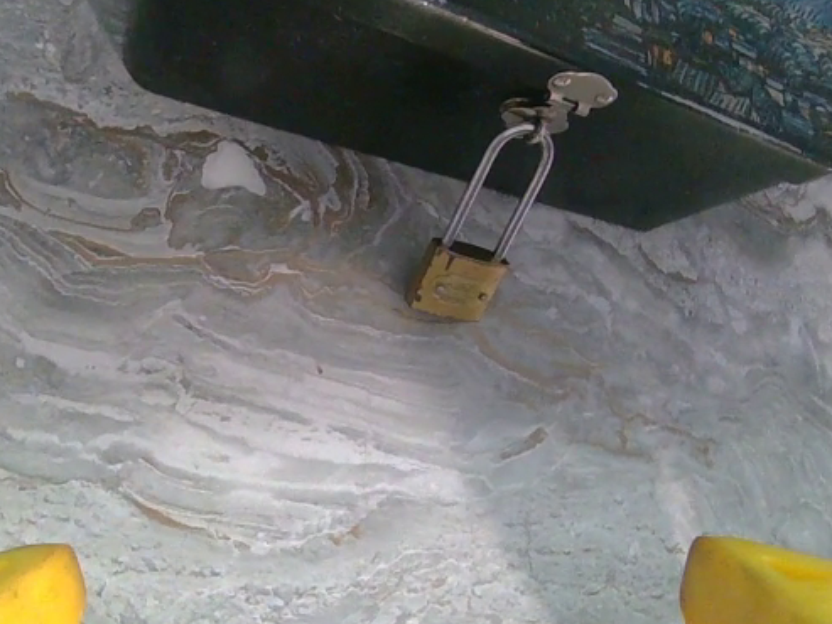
forward reach from fingertips to the painted box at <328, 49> (cm): 12.9
remaining stroke from the fingertips to the padlock (cm): 14.8
the painted box alignment move from the gripper's centerline (cm; count right and up as positive): [-1.4, +6.3]
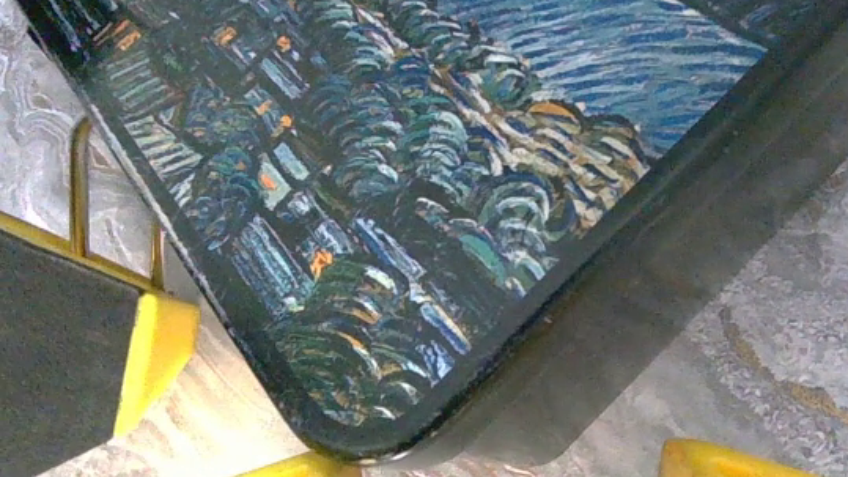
forward reach from fingertips to the painted box at <472, 131> (cm): 1.2
the painted box at <472, 131> alignment move from the gripper's centerline (cm; use signs: + is right and up): [-0.5, +5.0]
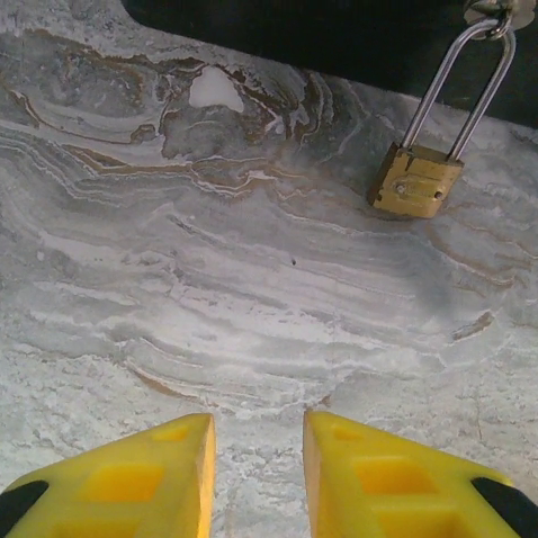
forward reach from fingertips to the padlock at <414, 181> (cm): 10.0
the padlock at <414, 181> alignment move from the gripper's centerline (cm; use signs: + is right and up): [+6.1, +2.9]
